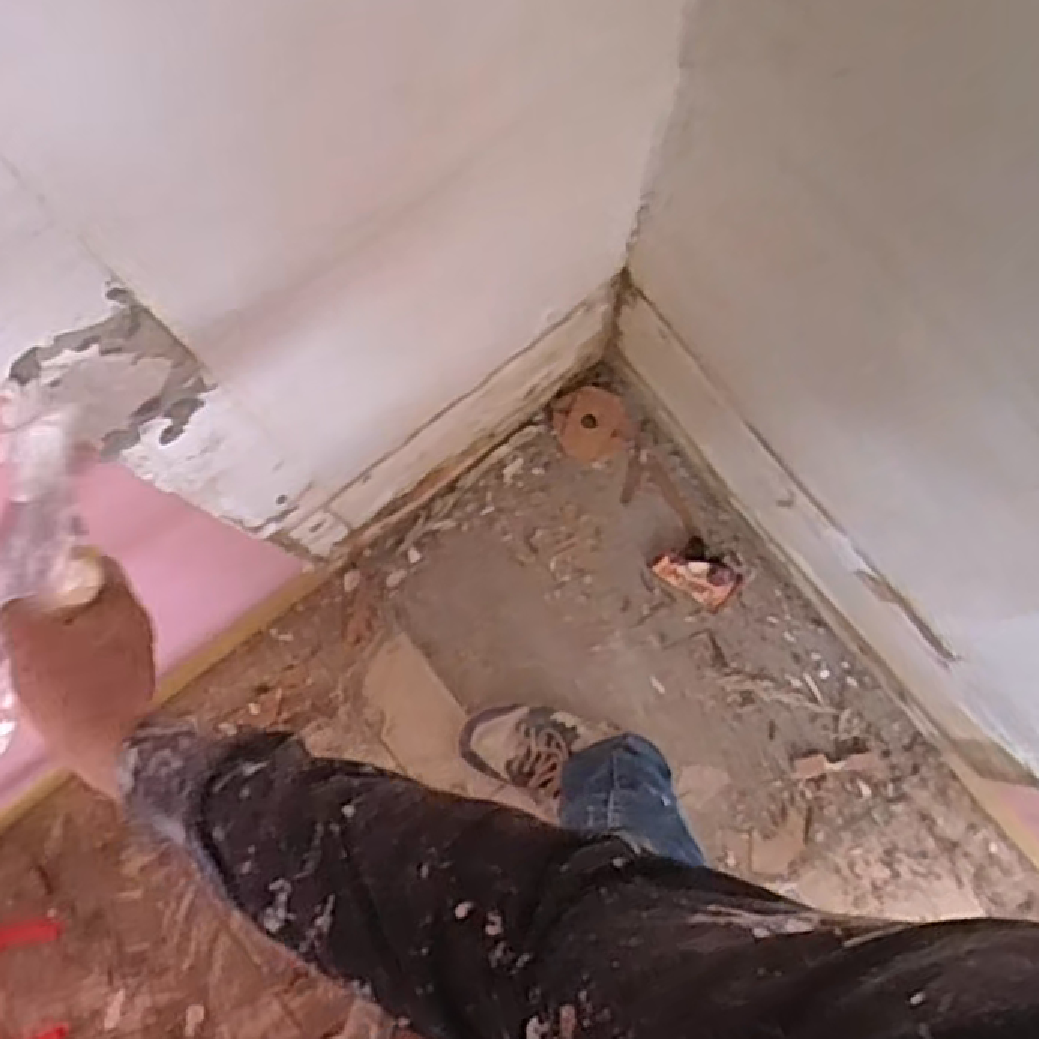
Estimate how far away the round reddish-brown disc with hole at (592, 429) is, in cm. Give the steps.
Edges: (552, 424), (632, 424)
Real size ≈ 11.4 cm
Size in the image = 632 − 552 = 80 px
Focal length ≈ 970 px
Distance from the camera = focal length × real size / size in the image = 970 × 11.4 / 80 = 138.2 cm
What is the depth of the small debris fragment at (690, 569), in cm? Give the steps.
Edges: (663, 551), (725, 604)
Real size ≈ 11.1 cm
Size in the image = √((725 − 663)² + (604 − 551)²) = 82 px
Distance from the camera = focal length × real size / size in the image = 970 × 11.1 / 82 = 131.3 cm
